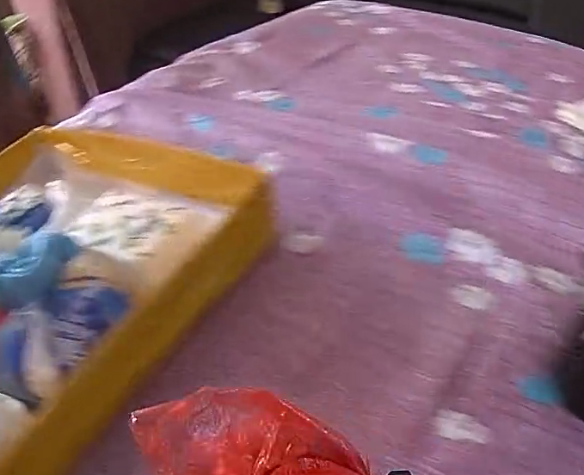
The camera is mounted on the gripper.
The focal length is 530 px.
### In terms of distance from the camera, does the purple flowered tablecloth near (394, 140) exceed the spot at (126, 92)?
no

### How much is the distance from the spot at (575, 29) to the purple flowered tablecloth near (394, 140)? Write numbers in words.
one hundred nineteen centimetres

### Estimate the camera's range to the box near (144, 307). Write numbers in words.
twenty-three centimetres

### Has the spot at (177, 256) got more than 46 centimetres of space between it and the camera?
no

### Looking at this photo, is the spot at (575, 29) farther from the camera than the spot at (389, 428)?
yes

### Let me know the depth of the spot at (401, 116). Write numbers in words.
forty-three centimetres

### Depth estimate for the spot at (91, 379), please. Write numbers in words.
twenty-one centimetres

